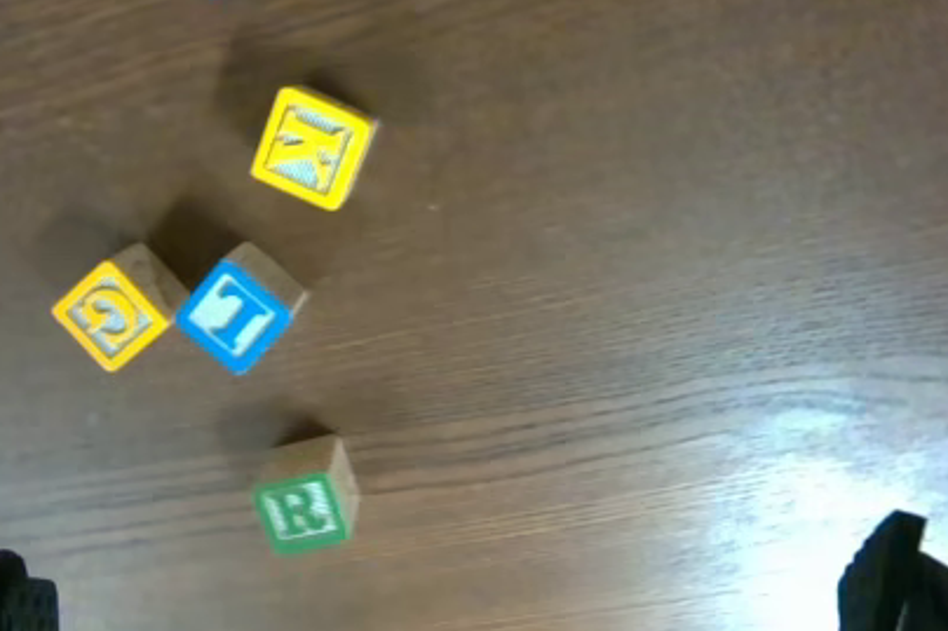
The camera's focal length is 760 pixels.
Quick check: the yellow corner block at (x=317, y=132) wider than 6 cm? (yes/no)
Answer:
no
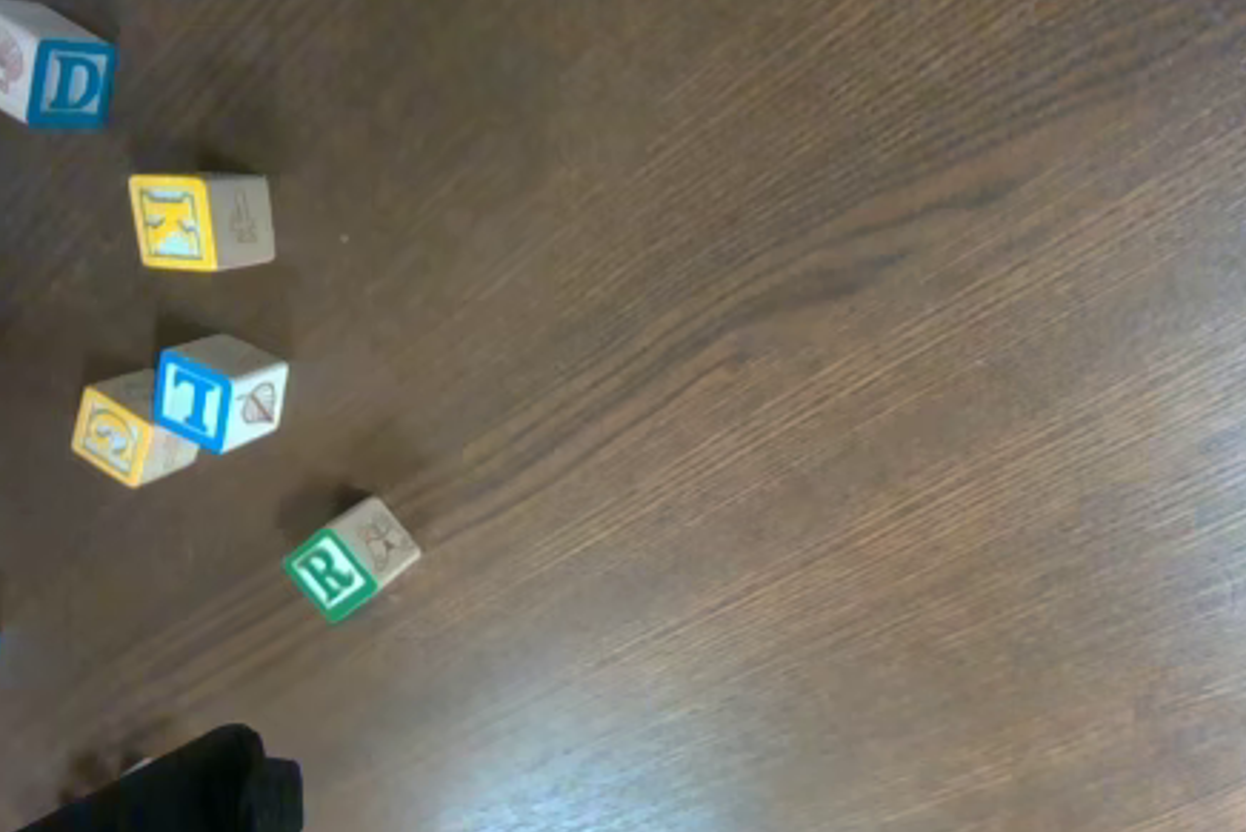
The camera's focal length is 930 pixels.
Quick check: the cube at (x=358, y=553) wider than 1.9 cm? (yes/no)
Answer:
yes
